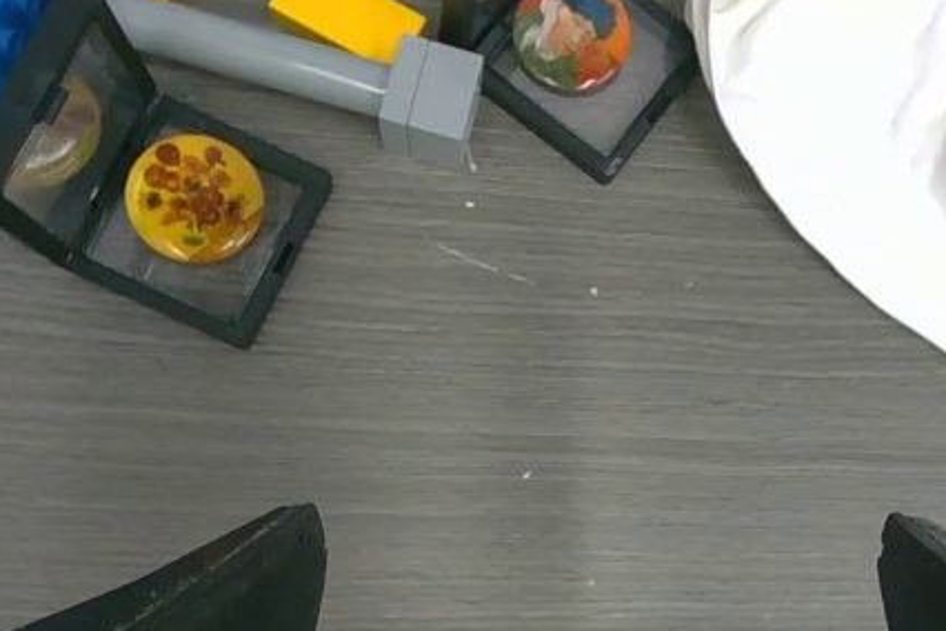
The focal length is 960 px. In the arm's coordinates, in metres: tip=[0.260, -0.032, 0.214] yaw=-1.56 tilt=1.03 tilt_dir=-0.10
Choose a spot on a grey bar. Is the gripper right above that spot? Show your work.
Grey bar: pixel (285, 61)
Where the gripper would land: (506, 543)
Offset right in the picture ≈ -0.079 m
Offset up in the picture ≈ 0.163 m
Picture right, in the arm's axes = (cos(yaw), sin(yaw)) = (cos(-1.56), sin(-1.56)) = (0.011, -1.000)
Picture up, in the arm's axes = (-sin(yaw), cos(yaw)) = (1.000, 0.011)
Move = offset right × picture right + offset up × picture up = -0.079 × (0.011, -1.000) + 0.163 × (1.000, 0.011) = (0.162, 0.081) m
Goal = tip + move = (0.260, -0.032) + (0.162, 0.081) = (0.422, 0.049) m
Length of the move = √(0.162² + 0.081²) = 0.181 m
Lined up (within 0.02 m)? 0.181 ≥ 0.02, so no
